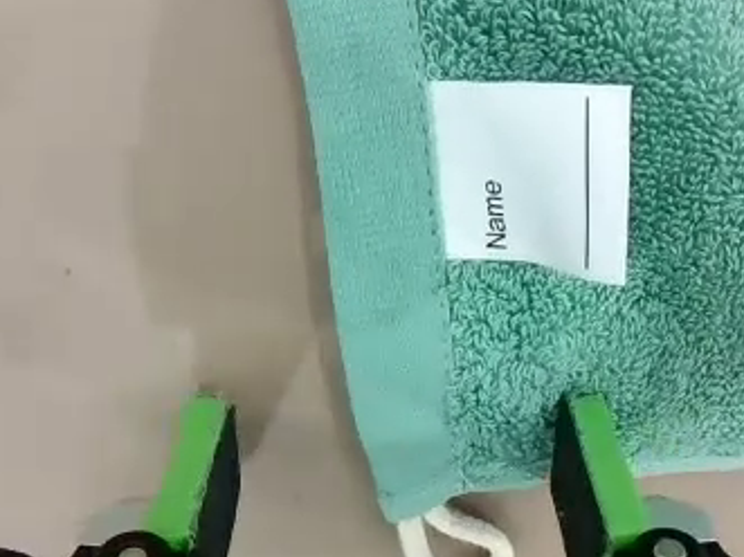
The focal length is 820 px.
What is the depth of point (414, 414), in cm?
15.0
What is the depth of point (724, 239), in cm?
13.1
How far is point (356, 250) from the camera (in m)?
0.136
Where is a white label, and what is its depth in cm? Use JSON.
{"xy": [531, 153], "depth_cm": 12.6}
